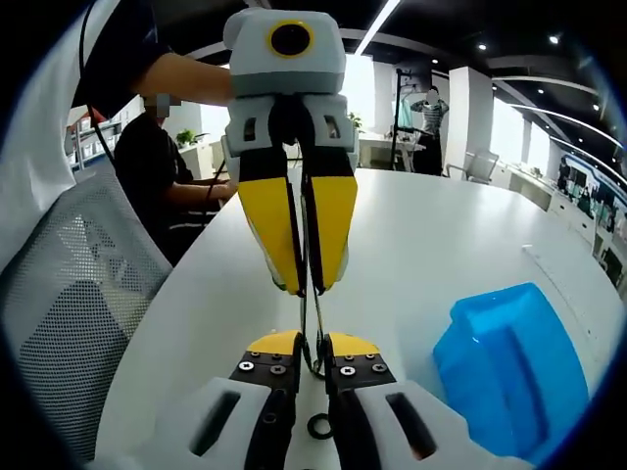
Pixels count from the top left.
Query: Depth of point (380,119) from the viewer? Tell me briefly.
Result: From where the picture was taken, point (380,119) is about 3543 millimetres away.
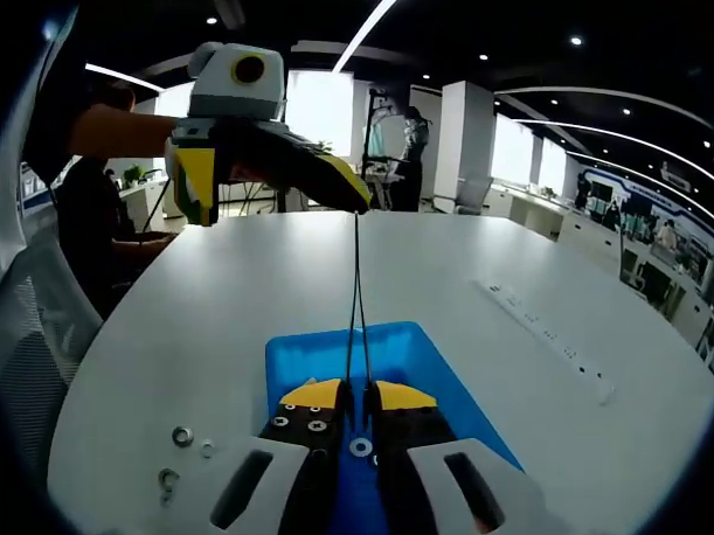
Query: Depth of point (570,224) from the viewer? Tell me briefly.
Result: From where the picture was taken, point (570,224) is about 1680 millimetres away.
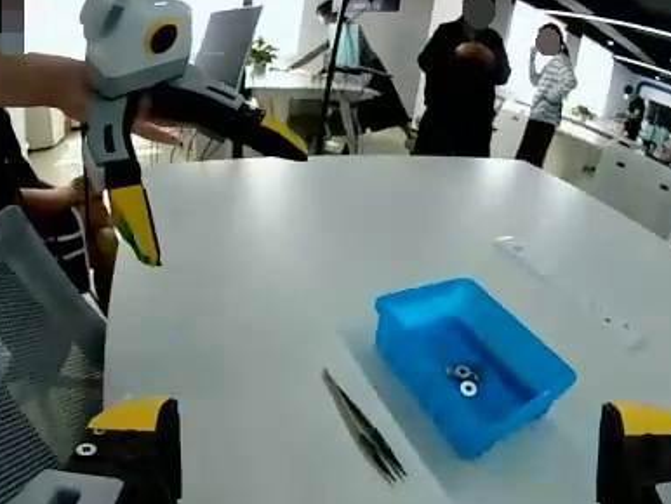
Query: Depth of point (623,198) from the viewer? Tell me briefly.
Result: From where the picture was taken, point (623,198) is about 1949 millimetres away.
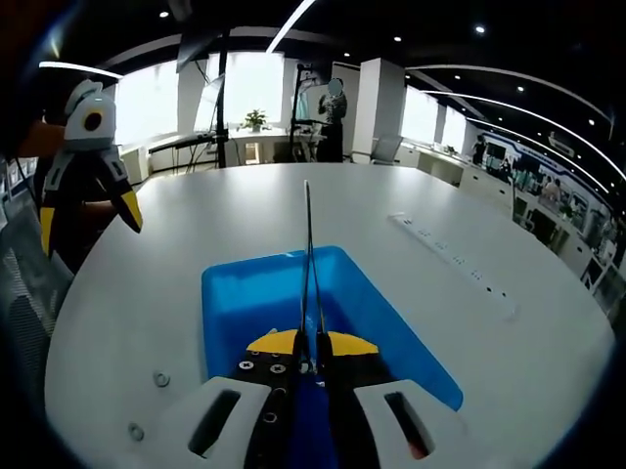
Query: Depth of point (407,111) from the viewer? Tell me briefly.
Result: From where the picture was taken, point (407,111) is about 3831 millimetres away.
